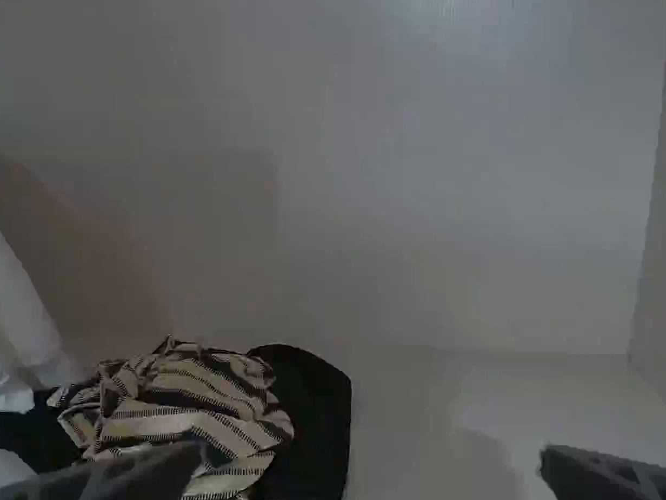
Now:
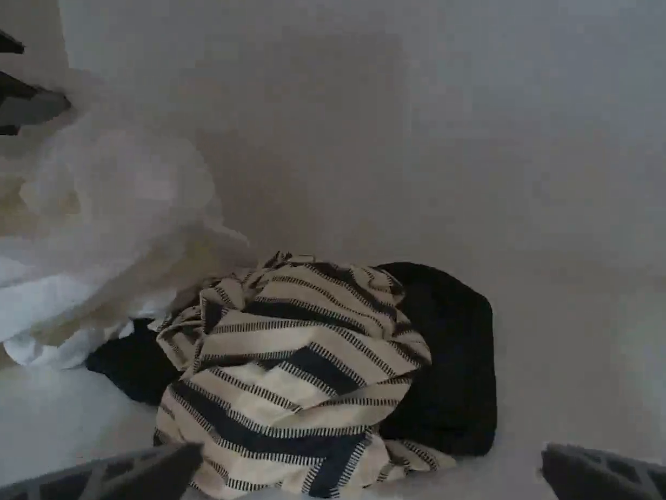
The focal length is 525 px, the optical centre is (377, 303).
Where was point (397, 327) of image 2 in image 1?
[267, 407]
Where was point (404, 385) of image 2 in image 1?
[268, 457]
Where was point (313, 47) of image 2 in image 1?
[202, 154]
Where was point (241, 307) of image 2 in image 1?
[135, 395]
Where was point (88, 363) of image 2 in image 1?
out of view
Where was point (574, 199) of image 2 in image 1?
[425, 289]
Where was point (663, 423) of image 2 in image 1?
[475, 478]
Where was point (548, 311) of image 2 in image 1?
[401, 385]
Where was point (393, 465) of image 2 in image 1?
out of view
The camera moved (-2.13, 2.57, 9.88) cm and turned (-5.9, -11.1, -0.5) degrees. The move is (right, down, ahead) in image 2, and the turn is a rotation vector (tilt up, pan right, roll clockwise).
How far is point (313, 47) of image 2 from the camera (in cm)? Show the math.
In image 1: (202, 154)
Lens distortion: too large to triangulate
Depth ≈ 59.6 cm
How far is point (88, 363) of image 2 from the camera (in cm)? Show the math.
In image 1: out of view, so can't triangulate
Depth ≈ 44.2 cm
